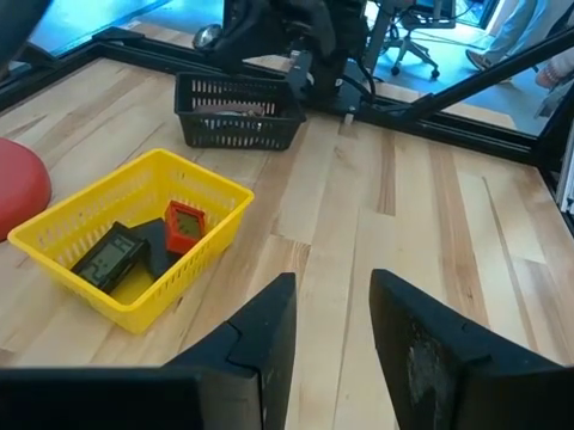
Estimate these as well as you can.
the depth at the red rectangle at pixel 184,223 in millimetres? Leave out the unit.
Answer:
354
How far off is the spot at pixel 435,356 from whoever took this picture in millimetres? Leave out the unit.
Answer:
65
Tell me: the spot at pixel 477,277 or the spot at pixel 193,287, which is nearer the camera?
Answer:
spot at pixel 193,287
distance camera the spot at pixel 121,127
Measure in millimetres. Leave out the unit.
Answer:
498
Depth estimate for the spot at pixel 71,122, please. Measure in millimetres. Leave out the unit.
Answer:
487
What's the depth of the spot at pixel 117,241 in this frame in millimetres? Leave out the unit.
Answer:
320
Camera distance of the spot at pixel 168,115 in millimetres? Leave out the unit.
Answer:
535
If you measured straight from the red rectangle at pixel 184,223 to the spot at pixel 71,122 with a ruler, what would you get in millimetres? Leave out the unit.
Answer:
252
